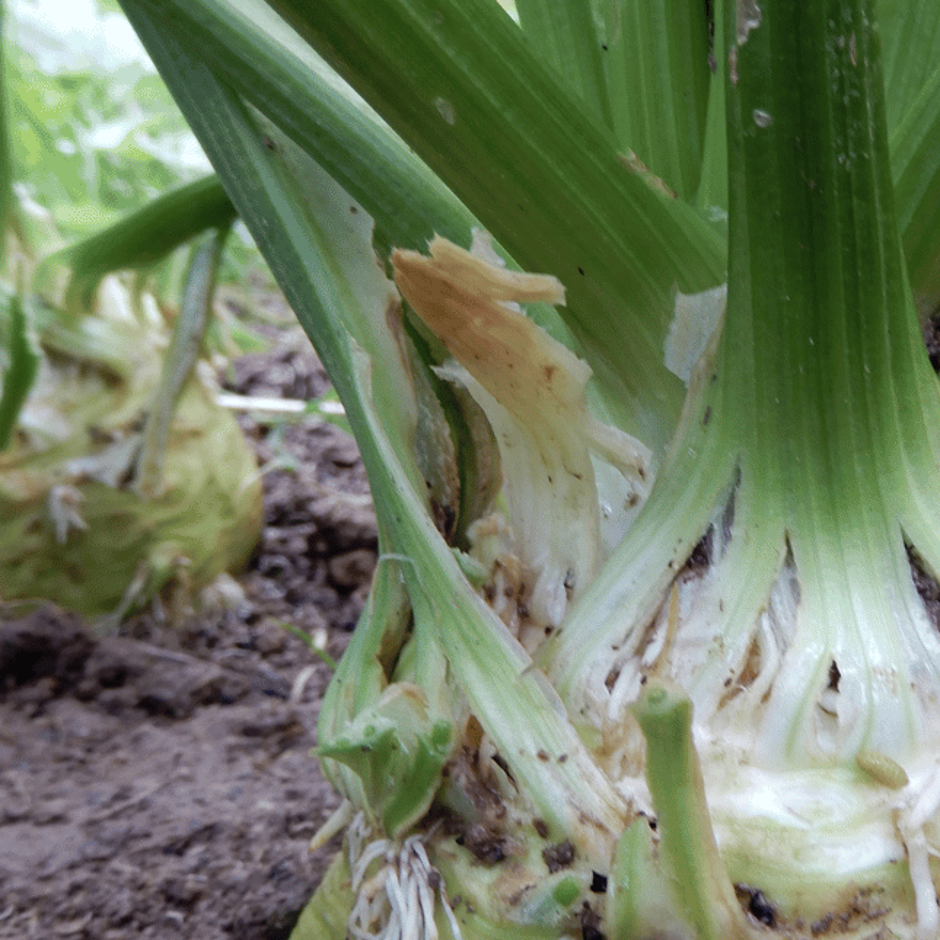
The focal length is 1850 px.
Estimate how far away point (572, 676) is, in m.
0.226
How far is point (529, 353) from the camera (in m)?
0.223
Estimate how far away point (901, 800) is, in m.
0.213
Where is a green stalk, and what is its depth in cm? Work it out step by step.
Location: (389, 435)
Edges: (131, 0), (590, 856)
Apparent size = √((590 - 131)² + (856 - 0)²) = 971 px
True size ≈ 12.1 cm
Depth = focal length × true size / apparent size = 1850 × 12.1 / 971 = 23.1 cm
